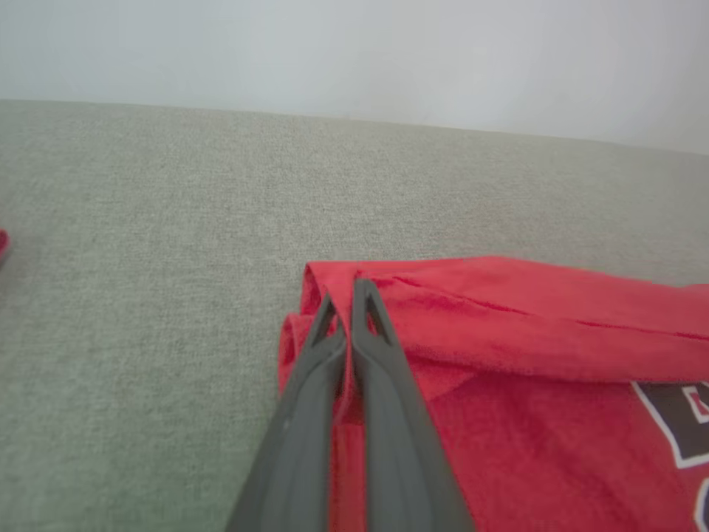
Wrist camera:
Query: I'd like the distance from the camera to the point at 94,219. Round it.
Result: I'd say 16 centimetres.
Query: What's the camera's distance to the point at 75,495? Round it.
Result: Estimated at 9 centimetres.
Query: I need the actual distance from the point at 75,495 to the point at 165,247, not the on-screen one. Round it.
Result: It's about 10 centimetres.
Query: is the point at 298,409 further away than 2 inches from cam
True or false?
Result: True.
